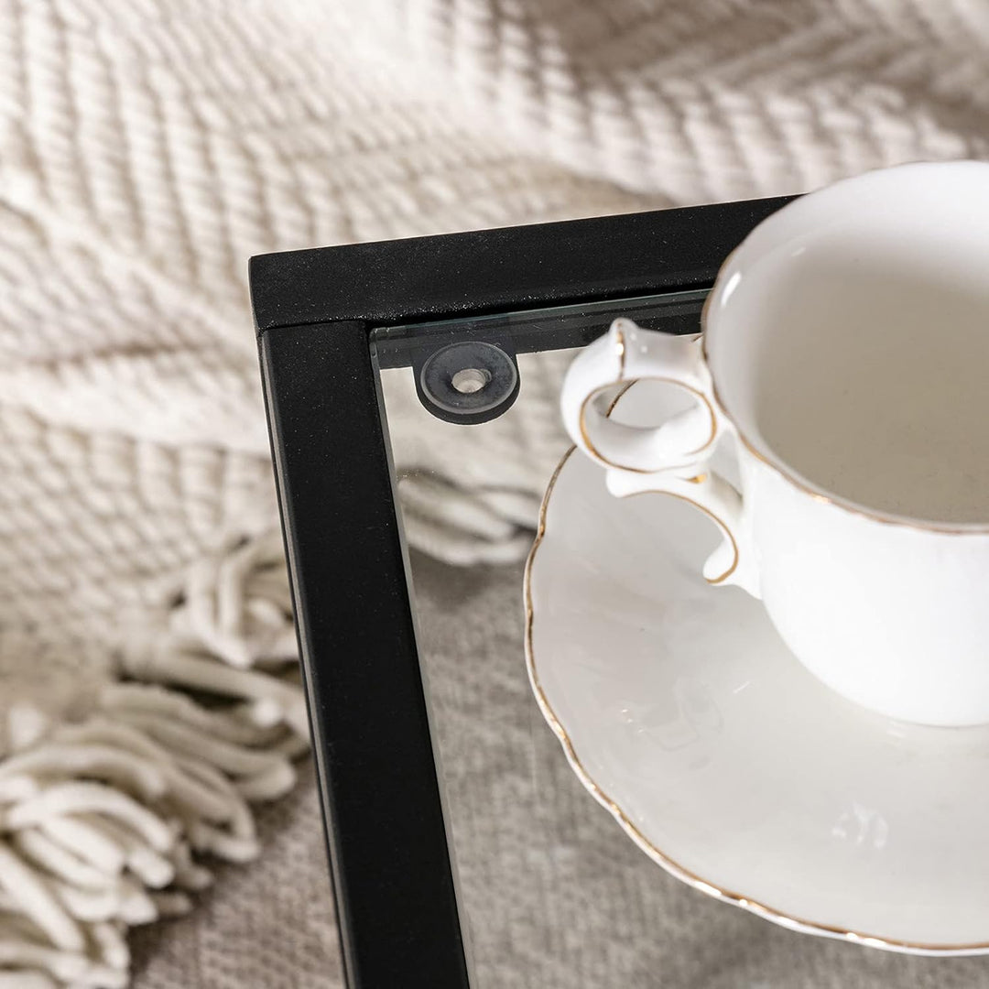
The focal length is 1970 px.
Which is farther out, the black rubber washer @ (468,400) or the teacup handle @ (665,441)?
black rubber washer
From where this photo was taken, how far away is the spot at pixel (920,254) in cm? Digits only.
31.0
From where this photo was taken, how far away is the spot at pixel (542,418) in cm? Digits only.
37.9
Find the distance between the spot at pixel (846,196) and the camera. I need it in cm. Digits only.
30.2
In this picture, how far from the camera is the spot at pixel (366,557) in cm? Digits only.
34.4
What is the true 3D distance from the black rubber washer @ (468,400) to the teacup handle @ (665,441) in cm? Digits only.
9.4
